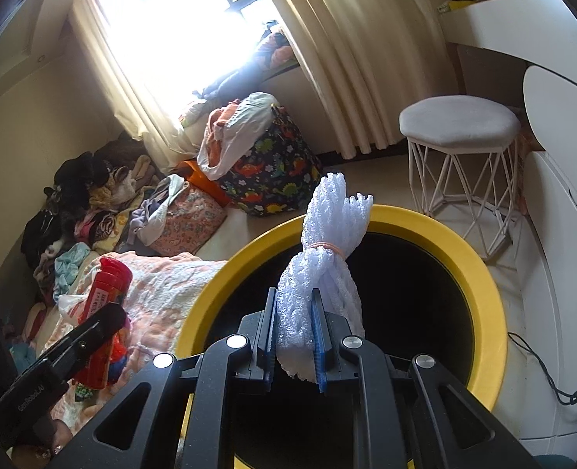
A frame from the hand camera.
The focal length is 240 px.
**Question:** Estimate the camera's range to the white stool at (459, 126). Reply in plain English.
**Answer:** 39.8 cm.

**Question:** Could you estimate how far point (262, 37) is from the camera? Reply in plain English.
**Answer:** Looks like 103.6 cm.

**Question:** Compute the depth of the yellow-rimmed bin at (486, 293) in camera coordinates. Reply in plain English.
**Answer:** Close to 11.1 cm.

**Question:** depth from camera for point (108, 113)
Reply in plain English.
**Answer:** Its depth is about 152.1 cm.

**Question:** What is the direct line distance between the white stool at (459, 126) and point (271, 178)? Reply in plain English.
**Answer:** Somewhere around 83.6 cm.

**Question:** Which is the more faraway one, point (234, 267) or point (136, 243)? Reply in plain English.
**Answer:** Point (136, 243) is farther.

**Question:** How far is point (271, 178) from where the picture was taken? Reply in plain English.
**Answer:** Close to 109.2 cm.

**Question:** Please estimate how far the yellow-rimmed bin at (486, 293) lies from point (262, 37). Reply in plain English.
**Answer:** My estimate is 153.4 cm.

